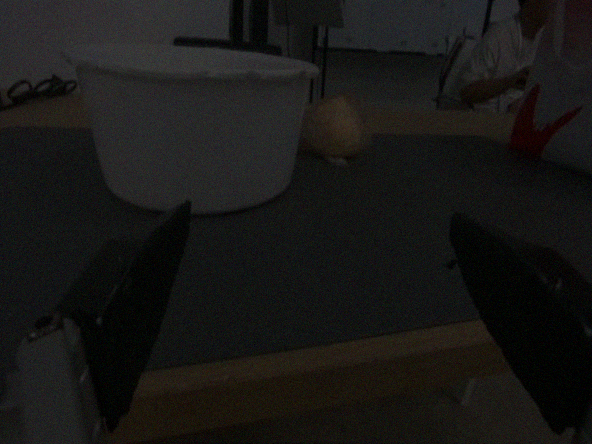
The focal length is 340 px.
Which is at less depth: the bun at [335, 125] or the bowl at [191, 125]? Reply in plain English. The bowl is closest.
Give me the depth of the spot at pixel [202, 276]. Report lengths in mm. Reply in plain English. 238 millimetres.
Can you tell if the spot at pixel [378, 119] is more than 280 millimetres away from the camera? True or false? true
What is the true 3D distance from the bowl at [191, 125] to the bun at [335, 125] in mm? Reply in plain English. The distance is about 227 millimetres.
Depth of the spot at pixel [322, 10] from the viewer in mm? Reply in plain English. Somewhere near 1775 millimetres.
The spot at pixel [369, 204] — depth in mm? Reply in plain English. Around 361 millimetres.
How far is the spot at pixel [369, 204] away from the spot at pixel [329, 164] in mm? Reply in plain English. About 107 millimetres, straight-line.
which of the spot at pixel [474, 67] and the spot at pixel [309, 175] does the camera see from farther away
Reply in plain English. That would be the spot at pixel [474, 67].
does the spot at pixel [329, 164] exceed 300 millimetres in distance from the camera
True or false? true
